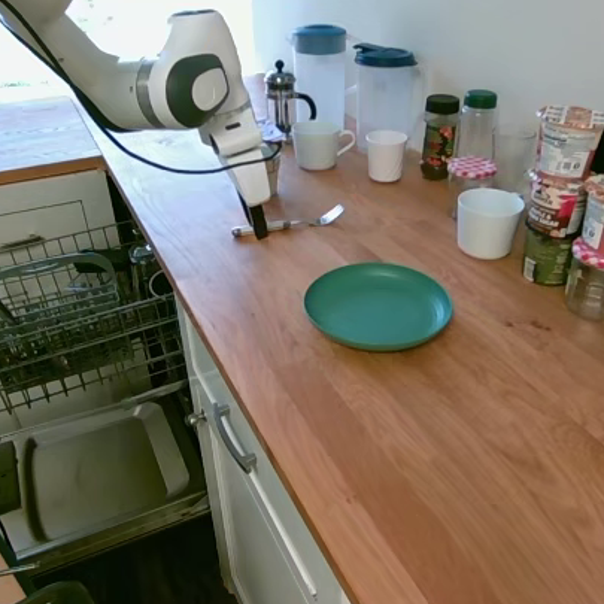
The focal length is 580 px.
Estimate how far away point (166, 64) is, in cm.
69.7
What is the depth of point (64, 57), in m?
0.679
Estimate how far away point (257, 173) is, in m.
0.808
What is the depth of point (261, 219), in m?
0.915
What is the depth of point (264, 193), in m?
0.824
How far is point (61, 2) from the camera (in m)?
0.557
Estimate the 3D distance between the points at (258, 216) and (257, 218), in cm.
0.3
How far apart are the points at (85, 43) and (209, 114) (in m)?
0.166
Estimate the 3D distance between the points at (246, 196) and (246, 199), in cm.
0.5
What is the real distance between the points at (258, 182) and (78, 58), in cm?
26.6
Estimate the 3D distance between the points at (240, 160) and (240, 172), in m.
0.016
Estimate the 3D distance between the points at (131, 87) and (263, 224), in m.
0.288
